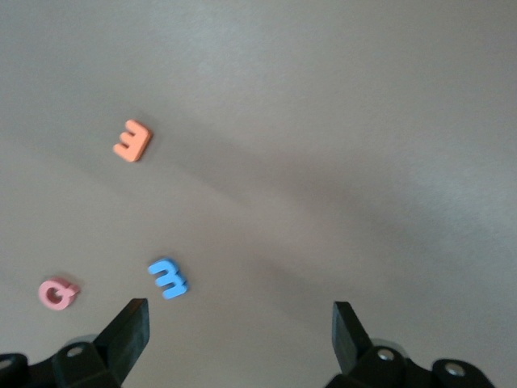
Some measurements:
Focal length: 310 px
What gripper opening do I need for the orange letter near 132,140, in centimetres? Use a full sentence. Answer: The estimated width of the orange letter near 132,140 is 2.3 centimetres.
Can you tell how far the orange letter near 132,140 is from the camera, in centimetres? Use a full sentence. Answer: The orange letter near 132,140 has a depth from the camera of 26.0 centimetres.
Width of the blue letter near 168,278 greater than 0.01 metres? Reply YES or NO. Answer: YES.
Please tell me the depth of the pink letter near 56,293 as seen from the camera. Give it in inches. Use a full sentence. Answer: In this image, the depth of the pink letter near 56,293 is roughly 12.4 inches.
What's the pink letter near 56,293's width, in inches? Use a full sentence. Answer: The pink letter near 56,293 is approximately 1.3 inches in width.
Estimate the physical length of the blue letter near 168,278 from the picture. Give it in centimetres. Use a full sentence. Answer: A ruler laid along the blue letter near 168,278 would read about 3.7 centimetres.
